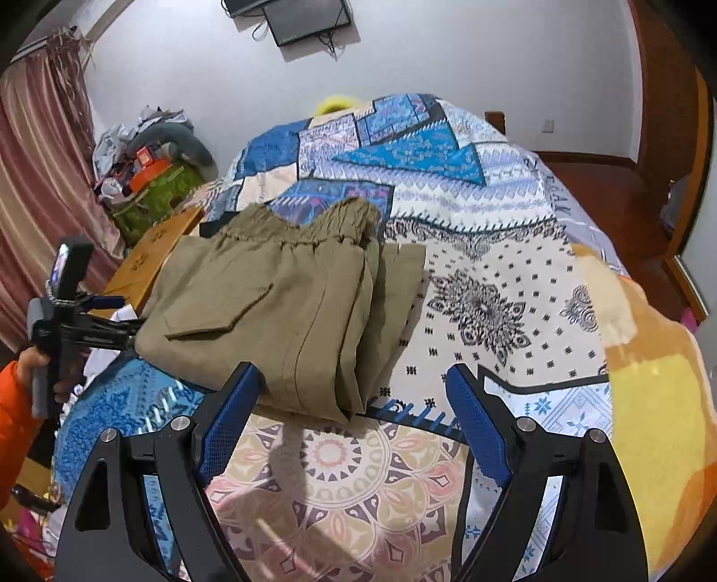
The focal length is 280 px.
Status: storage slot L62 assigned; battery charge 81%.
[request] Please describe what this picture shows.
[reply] A khaki garment with an elasticated waistband lies on a bed with a patterned patchwork cover, viewed from between two black gripper jaws with blue pads, while a hand at the left holds a black device.
[request] How long would a straight line from the patchwork bedspread located at 493,250 to the spot at pixel 196,214 be (meters)? Answer in a sentence.
[reply] Taking depth into account, the patchwork bedspread located at 493,250 and the spot at pixel 196,214 are 0.879 m apart.
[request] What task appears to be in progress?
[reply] Folding a garment on a bed
[request] Depth of the patchwork bedspread located at 493,250 from the viewer (meters)? Answer in a sentence.
[reply] The patchwork bedspread located at 493,250 appears at a camera distance of 0.288 m.
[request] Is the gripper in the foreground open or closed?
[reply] Open
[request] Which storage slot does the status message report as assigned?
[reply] The assigned storage slot is L62.
